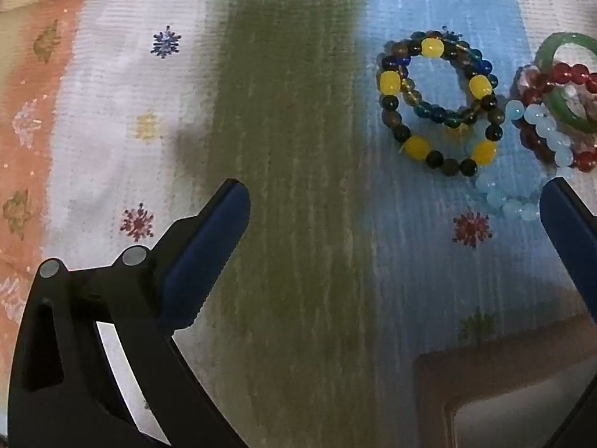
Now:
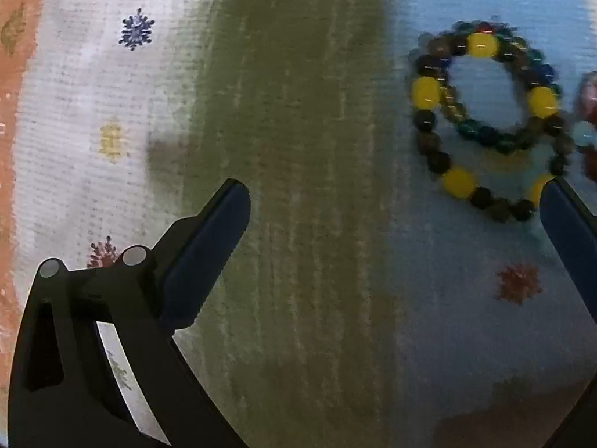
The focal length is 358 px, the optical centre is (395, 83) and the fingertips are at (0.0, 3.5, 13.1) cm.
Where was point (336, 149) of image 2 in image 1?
[325, 124]
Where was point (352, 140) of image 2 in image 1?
[336, 118]
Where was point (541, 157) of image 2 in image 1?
[481, 128]
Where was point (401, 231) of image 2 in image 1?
[374, 183]
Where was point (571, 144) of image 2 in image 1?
[503, 117]
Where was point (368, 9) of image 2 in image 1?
[347, 25]
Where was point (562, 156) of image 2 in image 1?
[495, 125]
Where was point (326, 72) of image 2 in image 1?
[317, 71]
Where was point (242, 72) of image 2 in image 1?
[253, 72]
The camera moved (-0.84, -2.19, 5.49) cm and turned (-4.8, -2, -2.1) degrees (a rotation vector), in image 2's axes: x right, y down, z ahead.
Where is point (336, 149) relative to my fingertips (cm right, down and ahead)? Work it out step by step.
Match in image 1: (325, 124)
Lens distortion: small
Without the rotation = (325, 124) rotated by (4.8, 2, 2.1) degrees = (337, 91)
Disparity in y = 91 - 149 = -58 px
Pixels from centre = 91 - 83 = 8 px
Depth = (focal length * move down - pixels from centre * move ahead) / disparity = (358 * (-2.19) - 8 * 5.49) / (-58) = (-784.02 - 43.92) / (-58) = -827.94 / (-58) = 14.3 cm
Right of the camera = (x - centre x) * depth / focal length = (336 - 395) * 14.3 / 358 = -2.4 cm
Down from the camera = (y - centre y) * depth / focal length = (149 - 83) * 14.3 / 358 = 2.6 cm
From the fingertips = (right, down, depth) - fingertips = (-2.4, 2.6, 14.3) - (0.0, 3.5, 13.1) = (-2.4, -0.9, 1.2) cm
Would closing now pinch that exact spot? maybe
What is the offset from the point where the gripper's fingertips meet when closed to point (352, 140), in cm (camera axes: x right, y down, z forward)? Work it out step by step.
Match in image 1: (336, 118)
Lens distortion: small
Without the rotation = (336, 118) rotated by (4.8, 2, 2.1) degrees = (348, 86)
Disparity in y = 86 - 140 = -54 px
Pixels from centre = 86 - 83 = 3 px
Depth = (focal length * move down - pixels from centre * move ahead) / disparity = (358 * (-2.19) - 3 * 5.49) / (-54) = (-784.02 - 16.47) / (-54) = -800.49 / (-54) = 14.8 cm
Right of the camera = (x - centre x) * depth / focal length = (352 - 395) * 14.8 / 358 = -1.8 cm
Down from the camera = (y - centre y) * depth / focal length = (140 - 83) * 14.8 / 358 = 2.4 cm
From the fingertips = (right, down, depth) - fingertips = (-1.8, 2.4, 14.8) - (0.0, 3.5, 13.1) = (-1.8, -1.1, 1.7) cm
Would closing now pinch that exact spot? no
